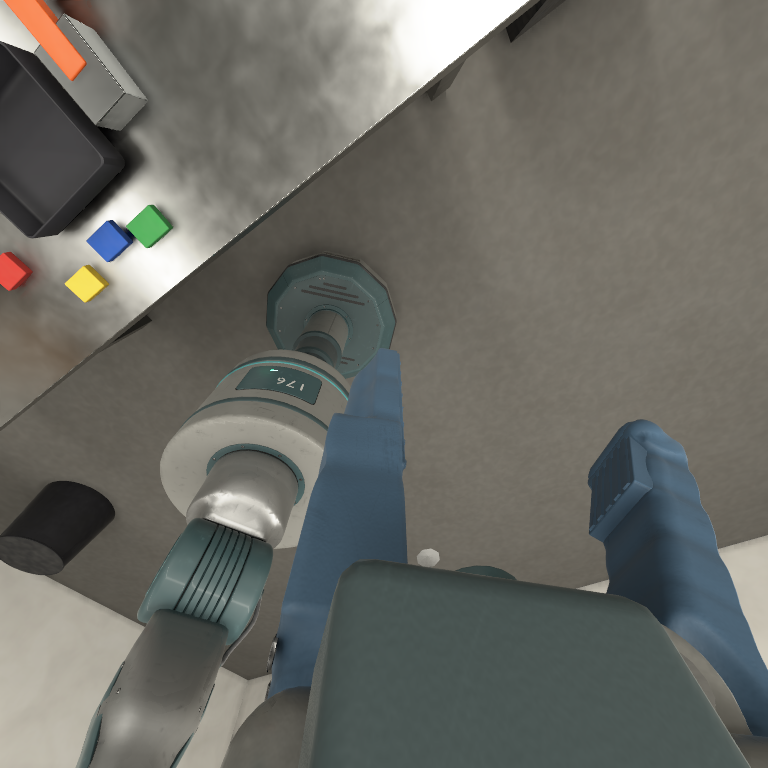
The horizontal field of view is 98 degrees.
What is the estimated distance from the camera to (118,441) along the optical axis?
1.91 m

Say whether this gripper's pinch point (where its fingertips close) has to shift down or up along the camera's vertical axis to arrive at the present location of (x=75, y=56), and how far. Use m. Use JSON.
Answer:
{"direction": "up", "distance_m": 0.372}

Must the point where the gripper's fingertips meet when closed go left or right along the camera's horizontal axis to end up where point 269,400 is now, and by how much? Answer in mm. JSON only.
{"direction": "left", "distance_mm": 200}

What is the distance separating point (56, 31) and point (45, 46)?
0.073 ft

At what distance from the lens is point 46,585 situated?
260.1 centimetres

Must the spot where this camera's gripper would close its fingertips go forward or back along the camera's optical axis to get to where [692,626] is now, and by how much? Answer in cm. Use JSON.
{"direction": "back", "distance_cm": 8.5}

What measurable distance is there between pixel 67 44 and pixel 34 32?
3.4 cm

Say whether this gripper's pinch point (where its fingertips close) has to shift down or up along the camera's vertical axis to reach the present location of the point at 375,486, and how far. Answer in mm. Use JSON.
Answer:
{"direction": "down", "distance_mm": 23}

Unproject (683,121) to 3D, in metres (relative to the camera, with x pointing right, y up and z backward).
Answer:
(1.023, 0.897, -1.143)

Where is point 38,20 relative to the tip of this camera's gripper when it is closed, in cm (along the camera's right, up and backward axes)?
(-38.2, 39.7, -21.5)

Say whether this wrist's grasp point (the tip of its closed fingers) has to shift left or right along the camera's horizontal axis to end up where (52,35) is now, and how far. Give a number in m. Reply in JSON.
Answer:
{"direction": "left", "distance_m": 0.372}

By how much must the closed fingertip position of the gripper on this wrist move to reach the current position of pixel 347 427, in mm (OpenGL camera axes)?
(-14, -12, 62)

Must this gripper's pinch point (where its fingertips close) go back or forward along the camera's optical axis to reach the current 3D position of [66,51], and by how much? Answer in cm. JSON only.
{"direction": "forward", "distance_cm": 22.7}

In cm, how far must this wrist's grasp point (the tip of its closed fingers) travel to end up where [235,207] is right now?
48.9

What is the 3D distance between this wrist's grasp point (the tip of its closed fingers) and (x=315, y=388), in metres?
0.53

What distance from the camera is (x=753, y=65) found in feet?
3.51

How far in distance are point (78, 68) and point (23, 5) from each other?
6.2 centimetres

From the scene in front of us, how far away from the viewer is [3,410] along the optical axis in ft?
2.28

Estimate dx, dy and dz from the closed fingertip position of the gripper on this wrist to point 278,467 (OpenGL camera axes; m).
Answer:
(-0.179, -0.138, -0.403)

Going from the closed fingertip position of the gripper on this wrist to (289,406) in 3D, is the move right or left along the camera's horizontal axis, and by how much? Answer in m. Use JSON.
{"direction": "left", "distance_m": 0.167}
